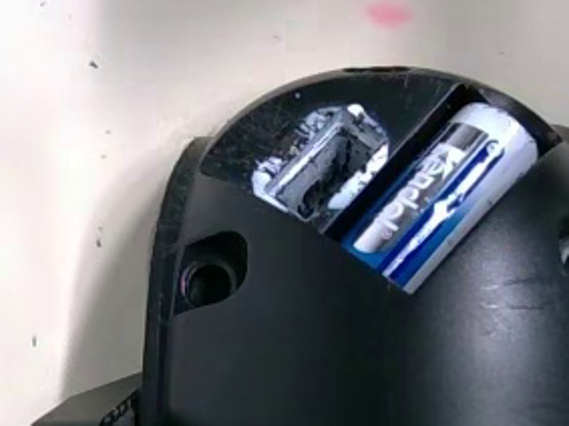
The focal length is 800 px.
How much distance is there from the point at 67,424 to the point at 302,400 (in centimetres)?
2.3

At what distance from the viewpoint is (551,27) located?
12.9cm

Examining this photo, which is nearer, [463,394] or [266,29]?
[463,394]

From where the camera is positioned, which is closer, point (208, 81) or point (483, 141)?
point (483, 141)

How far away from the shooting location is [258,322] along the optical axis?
8.4 centimetres

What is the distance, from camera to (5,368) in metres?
0.110

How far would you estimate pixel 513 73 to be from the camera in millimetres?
125

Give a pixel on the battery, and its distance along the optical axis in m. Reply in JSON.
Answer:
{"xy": [437, 197], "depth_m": 0.089}

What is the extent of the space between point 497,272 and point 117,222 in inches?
2.30

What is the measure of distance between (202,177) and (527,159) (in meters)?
0.038

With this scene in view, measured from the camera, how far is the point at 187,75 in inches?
5.08

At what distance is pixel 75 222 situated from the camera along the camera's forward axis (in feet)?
0.391

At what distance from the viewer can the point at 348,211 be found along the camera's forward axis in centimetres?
8.9

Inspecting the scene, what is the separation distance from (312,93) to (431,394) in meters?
0.040

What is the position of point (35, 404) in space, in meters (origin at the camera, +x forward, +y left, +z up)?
(0.107, 0.034, -0.026)

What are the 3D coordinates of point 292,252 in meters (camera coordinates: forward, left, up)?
(0.087, -0.001, -0.004)

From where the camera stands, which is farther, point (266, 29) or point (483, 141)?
point (266, 29)

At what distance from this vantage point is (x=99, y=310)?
11.3 cm
